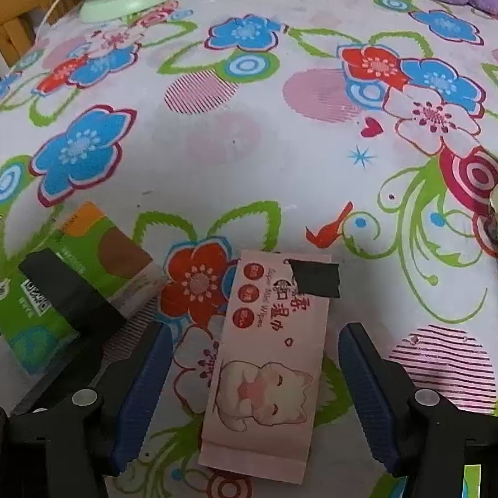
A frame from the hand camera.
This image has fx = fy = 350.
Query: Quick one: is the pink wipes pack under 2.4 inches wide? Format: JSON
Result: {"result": true}
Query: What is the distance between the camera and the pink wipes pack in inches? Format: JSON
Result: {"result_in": 4.8}
